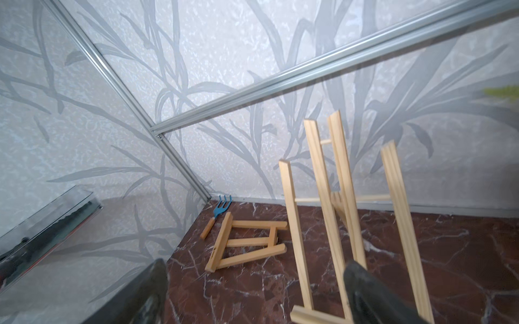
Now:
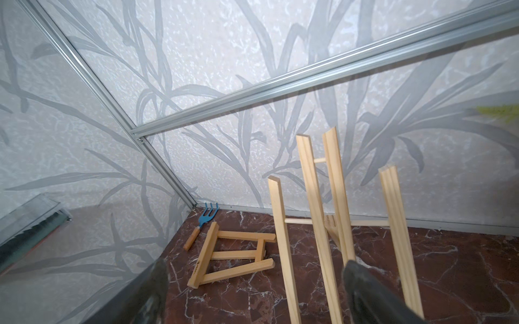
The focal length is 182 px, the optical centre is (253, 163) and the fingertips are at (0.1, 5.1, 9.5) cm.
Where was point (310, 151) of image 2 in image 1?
[316, 133]
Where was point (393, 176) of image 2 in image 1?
[390, 151]
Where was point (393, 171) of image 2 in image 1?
[392, 147]
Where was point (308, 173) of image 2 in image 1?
[315, 154]
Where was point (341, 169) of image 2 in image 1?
[346, 149]
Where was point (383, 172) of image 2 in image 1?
[384, 149]
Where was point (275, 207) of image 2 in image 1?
[286, 189]
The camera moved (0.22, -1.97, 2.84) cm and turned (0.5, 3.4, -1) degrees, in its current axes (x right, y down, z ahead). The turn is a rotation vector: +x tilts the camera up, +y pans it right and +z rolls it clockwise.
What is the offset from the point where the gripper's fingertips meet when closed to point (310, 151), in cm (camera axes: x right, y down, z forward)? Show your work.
Same point in image 1: (316, 133)
Lens distortion: small, but non-square pixels can throw off triangulation
Depth by eye ≈ 21.5 cm
Right of the camera = (x - centre x) * depth / focal length = (310 - 253) * 21.5 / 182 = 6.7 cm
Down from the camera = (y - centre y) * depth / focal length = (151 - 163) * 21.5 / 182 = -1.4 cm
From the fingertips = (right, down, depth) - fingertips = (6.7, -1.4, 21.5) - (0.1, 5.1, 9.5) = (6.6, -6.5, 12.0) cm
Between the fingers? no
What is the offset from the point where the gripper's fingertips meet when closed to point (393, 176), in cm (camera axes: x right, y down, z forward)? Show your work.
Same point in image 1: (390, 151)
Lens distortion: small
Without the rotation = (390, 151) rotated by (-0.5, -3.4, 1) degrees = (374, 155)
Parallax in y = 155 - 176 = -21 px
Pixels from centre = 155 - 163 = -8 px
Depth = (focal length * move down - pixels from centre * move ahead) / parallax = (182 * (-1.97) - (-8) * 2.84) / (-21) = (-358.54 - (-22.72)) / (-21) = -335.82 / (-21) = 16.0 cm
Right of the camera = (x - centre x) * depth / focal length = (393 - 253) * 16.0 / 182 = 12.3 cm
Down from the camera = (y - centre y) * depth / focal length = (176 - 163) * 16.0 / 182 = 1.1 cm
From the fingertips = (right, down, depth) - fingertips = (12.3, 1.1, 16.0) - (0.1, 5.1, 9.5) = (12.2, -4.0, 6.5) cm
Between the fingers? no
